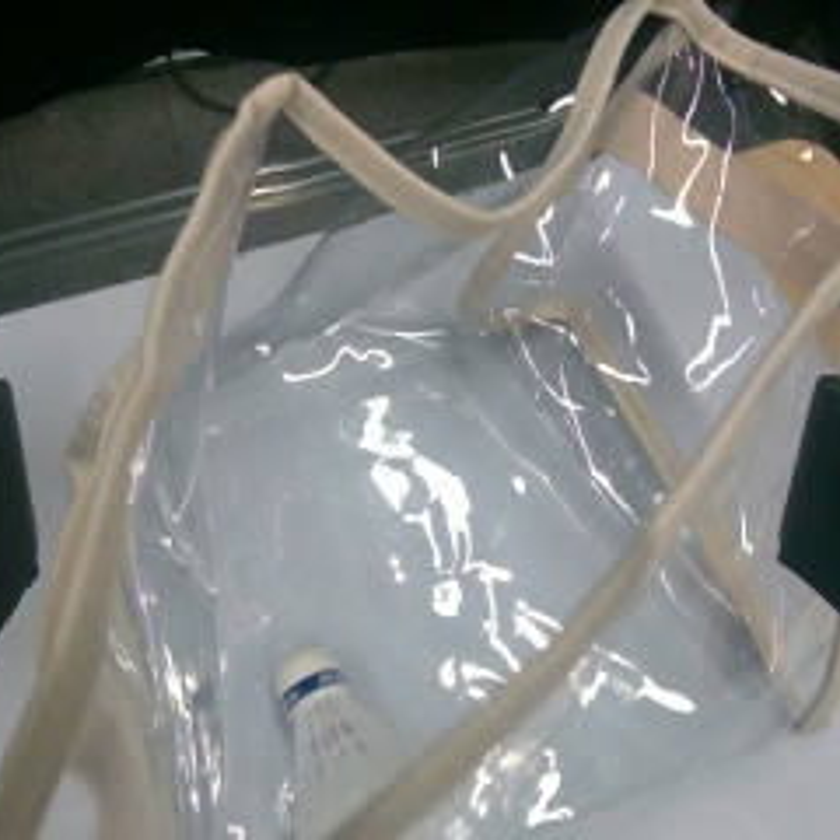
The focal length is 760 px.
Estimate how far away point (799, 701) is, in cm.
29.4
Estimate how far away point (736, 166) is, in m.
0.284
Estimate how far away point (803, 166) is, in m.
0.426
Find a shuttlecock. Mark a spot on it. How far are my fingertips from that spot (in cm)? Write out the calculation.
Where the fingertips would meet: pixel (412, 464), depth ~ 11.2 cm
Shuttlecock: pixel (323, 701), depth ~ 29.8 cm
Forward = object depth - fingertip depth = 29.8 - 11.2 = 18.6 cm
Right of the fingertips ~ -2.0 cm
Down from the fingertips ~ 10.4 cm
Distance = sqrt(forward**2 + right**2 + down**2) = sqrt(18.6**2 + (-2.0)**2 + 10.4**2) = 21.4 cm
